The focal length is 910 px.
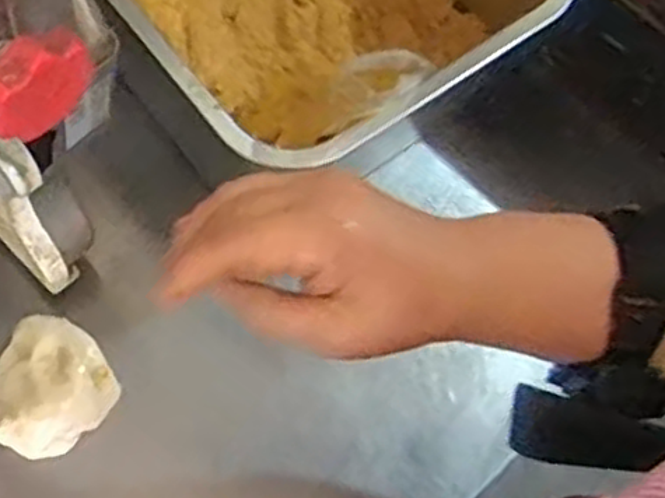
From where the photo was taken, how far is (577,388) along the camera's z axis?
15.54 inches

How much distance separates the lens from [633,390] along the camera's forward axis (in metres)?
0.39

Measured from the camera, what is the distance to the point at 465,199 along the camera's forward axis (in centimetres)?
69.2

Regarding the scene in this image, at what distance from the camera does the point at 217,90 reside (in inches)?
24.89

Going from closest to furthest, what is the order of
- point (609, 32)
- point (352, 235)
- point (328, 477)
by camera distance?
point (352, 235) → point (328, 477) → point (609, 32)

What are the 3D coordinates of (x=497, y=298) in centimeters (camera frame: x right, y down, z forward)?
(6.5, 2.0, 37.9)

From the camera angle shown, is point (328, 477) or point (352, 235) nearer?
point (352, 235)

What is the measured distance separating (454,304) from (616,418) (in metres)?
0.09

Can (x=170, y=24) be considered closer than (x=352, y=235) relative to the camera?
No

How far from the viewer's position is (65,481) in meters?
0.56

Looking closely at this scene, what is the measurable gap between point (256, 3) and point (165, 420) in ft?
1.01

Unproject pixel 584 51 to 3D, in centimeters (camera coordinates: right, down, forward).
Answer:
(17.9, -14.3, 69.0)

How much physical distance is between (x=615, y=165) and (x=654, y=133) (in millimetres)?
44

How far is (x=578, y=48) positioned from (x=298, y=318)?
420 millimetres

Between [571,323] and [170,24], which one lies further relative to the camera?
[170,24]

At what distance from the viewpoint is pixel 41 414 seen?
1.784 ft

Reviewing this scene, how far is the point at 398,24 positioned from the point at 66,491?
40.5cm

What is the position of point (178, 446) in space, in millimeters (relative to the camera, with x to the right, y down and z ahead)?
(-101, 130, 587)

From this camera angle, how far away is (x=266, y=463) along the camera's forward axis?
599mm

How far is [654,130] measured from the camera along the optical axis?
70.0cm

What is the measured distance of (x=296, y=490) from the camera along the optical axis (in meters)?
0.60

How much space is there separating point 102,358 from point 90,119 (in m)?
0.20

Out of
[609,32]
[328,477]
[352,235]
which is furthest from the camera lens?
[609,32]
